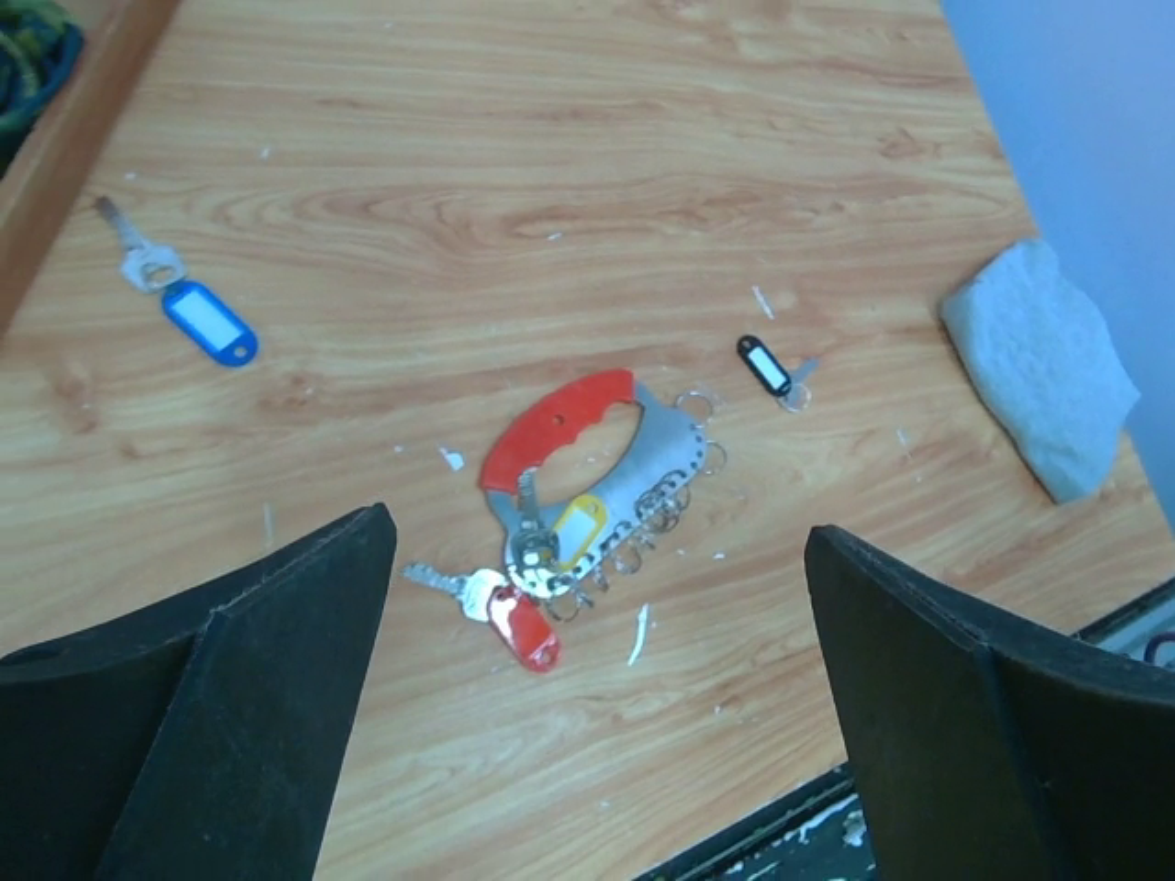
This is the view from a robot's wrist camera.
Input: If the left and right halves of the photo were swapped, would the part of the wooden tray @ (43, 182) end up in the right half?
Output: Yes
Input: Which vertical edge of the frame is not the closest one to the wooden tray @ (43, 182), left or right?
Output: Right
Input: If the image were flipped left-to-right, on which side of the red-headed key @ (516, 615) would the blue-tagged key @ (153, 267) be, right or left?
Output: Right
